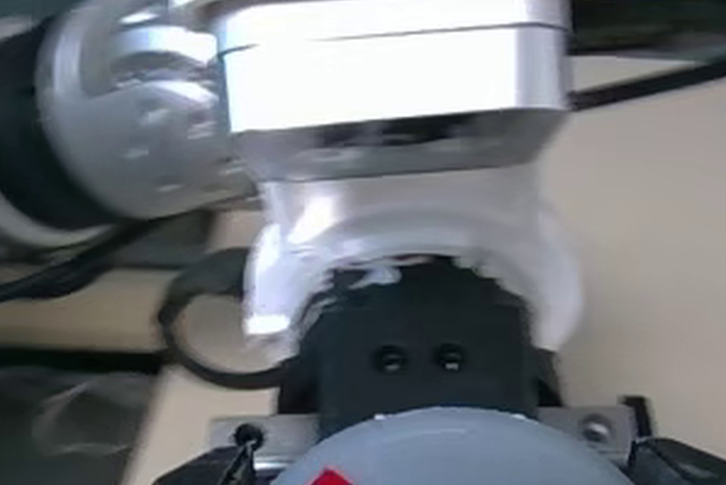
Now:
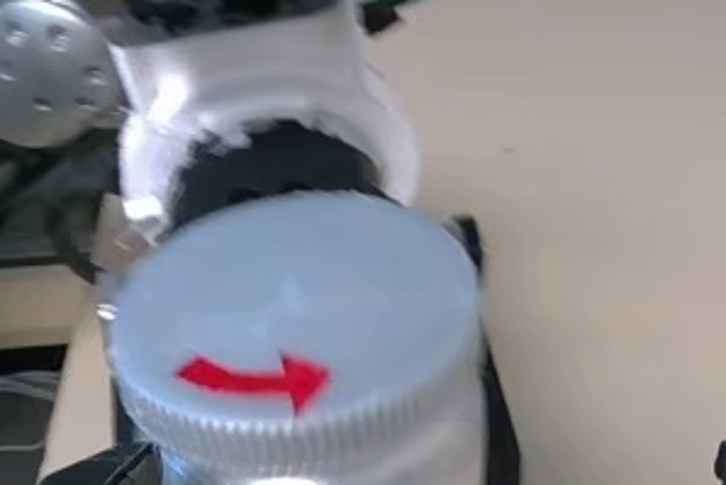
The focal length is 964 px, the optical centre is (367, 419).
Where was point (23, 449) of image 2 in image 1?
[106, 449]
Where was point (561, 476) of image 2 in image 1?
out of view
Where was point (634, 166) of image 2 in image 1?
out of view
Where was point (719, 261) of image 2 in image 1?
out of view
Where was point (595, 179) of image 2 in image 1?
out of view
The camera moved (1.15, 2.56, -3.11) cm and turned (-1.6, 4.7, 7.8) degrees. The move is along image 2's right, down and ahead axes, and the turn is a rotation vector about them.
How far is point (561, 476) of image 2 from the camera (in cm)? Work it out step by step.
Same point in image 1: out of view, so can't triangulate
Depth by eye ≈ 39.6 cm
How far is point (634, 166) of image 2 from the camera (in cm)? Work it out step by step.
Same point in image 1: out of view, so can't triangulate
Depth by eye ≈ 55.9 cm
